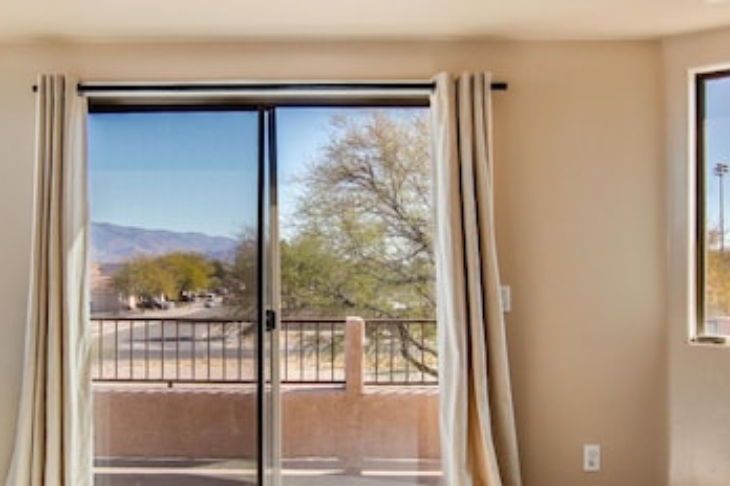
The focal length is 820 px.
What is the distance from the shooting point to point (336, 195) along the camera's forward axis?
375cm

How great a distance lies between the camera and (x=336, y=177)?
3.75 meters

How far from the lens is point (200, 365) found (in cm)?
368

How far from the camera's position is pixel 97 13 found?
10.4 feet

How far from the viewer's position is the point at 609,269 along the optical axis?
3.80m

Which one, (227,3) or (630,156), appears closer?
(227,3)

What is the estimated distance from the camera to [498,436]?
143 inches

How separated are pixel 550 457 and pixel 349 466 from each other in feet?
2.92

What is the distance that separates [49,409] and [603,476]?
8.04 feet

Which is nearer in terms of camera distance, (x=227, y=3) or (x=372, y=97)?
(x=227, y=3)

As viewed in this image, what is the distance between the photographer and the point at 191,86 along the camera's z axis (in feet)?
11.9

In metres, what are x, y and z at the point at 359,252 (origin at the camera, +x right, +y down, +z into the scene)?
(-0.03, 0.04, 3.75)

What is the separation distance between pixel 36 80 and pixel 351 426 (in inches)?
83.7

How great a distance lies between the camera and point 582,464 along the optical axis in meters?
3.77

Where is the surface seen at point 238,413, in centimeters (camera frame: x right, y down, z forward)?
(-58, 78, 368)

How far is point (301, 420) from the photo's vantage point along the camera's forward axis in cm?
370

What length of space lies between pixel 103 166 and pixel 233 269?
0.76 meters

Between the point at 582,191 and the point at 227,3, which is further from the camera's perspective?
the point at 582,191

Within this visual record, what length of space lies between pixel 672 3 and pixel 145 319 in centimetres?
254

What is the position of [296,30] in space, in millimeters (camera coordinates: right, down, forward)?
(-298, -917, 3516)

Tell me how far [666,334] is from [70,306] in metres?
2.62
